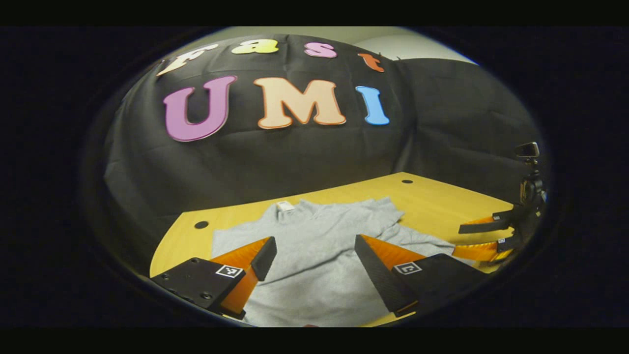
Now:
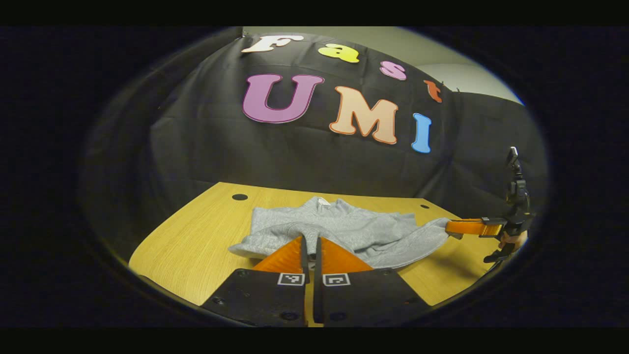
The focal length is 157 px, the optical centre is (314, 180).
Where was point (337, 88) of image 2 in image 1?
[256, 82]
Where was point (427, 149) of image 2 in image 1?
[386, 120]
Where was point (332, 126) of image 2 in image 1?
[262, 122]
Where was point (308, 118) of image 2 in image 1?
[235, 122]
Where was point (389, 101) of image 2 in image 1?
[322, 80]
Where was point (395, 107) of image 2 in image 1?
[331, 85]
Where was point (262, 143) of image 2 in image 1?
[202, 165]
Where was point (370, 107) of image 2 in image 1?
[301, 91]
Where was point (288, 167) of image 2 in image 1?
[237, 181]
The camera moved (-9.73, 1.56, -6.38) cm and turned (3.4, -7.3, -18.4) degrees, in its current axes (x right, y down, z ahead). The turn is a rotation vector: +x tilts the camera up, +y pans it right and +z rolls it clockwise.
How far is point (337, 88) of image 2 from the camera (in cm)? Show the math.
Match in image 1: (256, 82)
Lens distortion: too large to triangulate
Estimated depth ≈ 52.8 cm
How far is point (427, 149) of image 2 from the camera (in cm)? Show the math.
Match in image 1: (386, 120)
Lens distortion: too large to triangulate
Estimated depth ≈ 68.7 cm
